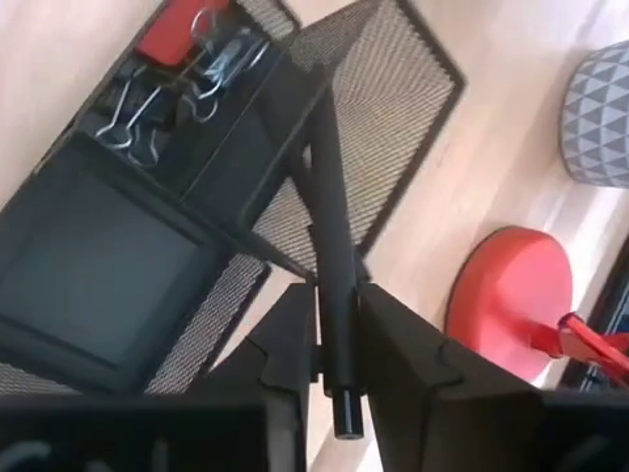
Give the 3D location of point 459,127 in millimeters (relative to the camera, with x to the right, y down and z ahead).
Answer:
(108, -81, 327)

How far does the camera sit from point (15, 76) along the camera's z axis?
0.167 meters

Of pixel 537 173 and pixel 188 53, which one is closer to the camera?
pixel 188 53

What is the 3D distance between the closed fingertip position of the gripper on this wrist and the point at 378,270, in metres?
0.204

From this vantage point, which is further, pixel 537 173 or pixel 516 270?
pixel 537 173

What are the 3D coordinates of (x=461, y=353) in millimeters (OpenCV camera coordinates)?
(23, 19, 69)

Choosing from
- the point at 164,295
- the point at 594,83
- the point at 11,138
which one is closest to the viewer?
the point at 11,138

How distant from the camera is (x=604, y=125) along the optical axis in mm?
367

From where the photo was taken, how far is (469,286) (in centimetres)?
35.0

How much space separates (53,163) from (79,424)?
0.184m

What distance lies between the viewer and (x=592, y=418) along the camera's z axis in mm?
36

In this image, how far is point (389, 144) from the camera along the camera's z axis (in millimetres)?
170

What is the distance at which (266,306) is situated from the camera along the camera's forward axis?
0.262 meters

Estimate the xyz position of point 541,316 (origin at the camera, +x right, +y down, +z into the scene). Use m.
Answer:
(0.200, 0.071, 0.389)

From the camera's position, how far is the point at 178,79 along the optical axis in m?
0.185

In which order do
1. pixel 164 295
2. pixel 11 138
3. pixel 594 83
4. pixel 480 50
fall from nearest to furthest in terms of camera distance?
1. pixel 11 138
2. pixel 164 295
3. pixel 480 50
4. pixel 594 83

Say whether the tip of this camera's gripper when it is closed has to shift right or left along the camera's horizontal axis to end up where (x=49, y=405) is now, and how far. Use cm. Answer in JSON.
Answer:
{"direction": "left", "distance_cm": 2.4}

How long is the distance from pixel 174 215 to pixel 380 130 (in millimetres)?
113

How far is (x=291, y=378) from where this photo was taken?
0.199 ft

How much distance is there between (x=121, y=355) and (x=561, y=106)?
410mm

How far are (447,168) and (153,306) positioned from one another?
0.762 feet

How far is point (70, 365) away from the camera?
0.201 metres

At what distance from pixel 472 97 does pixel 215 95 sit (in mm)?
216

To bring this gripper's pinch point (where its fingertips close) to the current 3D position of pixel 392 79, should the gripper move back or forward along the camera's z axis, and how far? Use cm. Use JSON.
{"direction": "forward", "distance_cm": 5.8}

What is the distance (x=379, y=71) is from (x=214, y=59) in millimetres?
78

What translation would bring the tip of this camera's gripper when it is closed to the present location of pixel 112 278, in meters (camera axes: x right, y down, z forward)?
(-0.103, 0.003, 0.095)

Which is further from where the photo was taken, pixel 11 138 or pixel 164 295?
pixel 164 295
